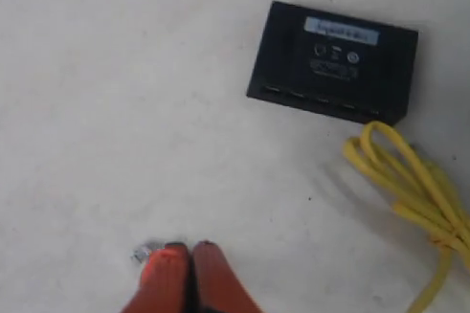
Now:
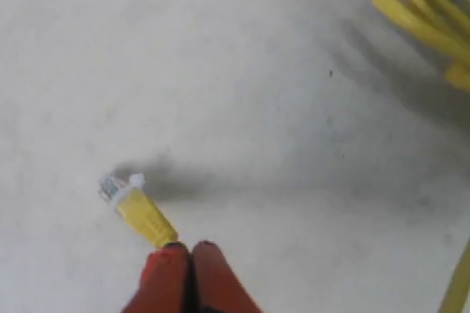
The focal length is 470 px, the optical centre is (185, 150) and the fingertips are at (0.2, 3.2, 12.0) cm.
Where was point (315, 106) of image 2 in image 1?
[297, 221]
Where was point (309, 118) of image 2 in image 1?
[293, 229]
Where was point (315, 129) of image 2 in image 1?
[296, 237]
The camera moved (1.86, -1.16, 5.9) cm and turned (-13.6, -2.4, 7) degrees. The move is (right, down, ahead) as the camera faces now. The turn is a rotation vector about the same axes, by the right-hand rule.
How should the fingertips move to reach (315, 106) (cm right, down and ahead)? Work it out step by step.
In image 1: (297, 221)
Lens distortion: small, but the point shifts too little to triangulate reliably
Depth by eye ≈ 18.1 cm
Right of the camera = (x - centre x) × depth / focal length = (315 - 185) × 18.1 / 470 = 5.0 cm
Down from the camera = (y - centre y) × depth / focal length = (106 - 150) × 18.1 / 470 = -1.7 cm
Offset = (right, down, depth) - fingertips = (5.0, -1.7, 18.1) - (0.2, 3.2, 12.0) = (4.8, -4.9, 6.1) cm
Would the fingertips close on that exact spot? no
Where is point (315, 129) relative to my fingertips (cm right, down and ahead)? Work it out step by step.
In image 1: (296, 237)
Lens distortion: small, but the point shifts too little to triangulate reliably
Depth by eye ≈ 18.1 cm
Right of the camera = (x - centre x) × depth / focal length = (315 - 185) × 18.1 / 470 = 5.0 cm
Down from the camera = (y - centre y) × depth / focal length = (129 - 150) × 18.1 / 470 = -0.8 cm
Offset = (right, down, depth) - fingertips = (5.0, -0.8, 18.1) - (0.2, 3.2, 12.0) = (4.8, -4.0, 6.1) cm
Would the fingertips close on that exact spot? no
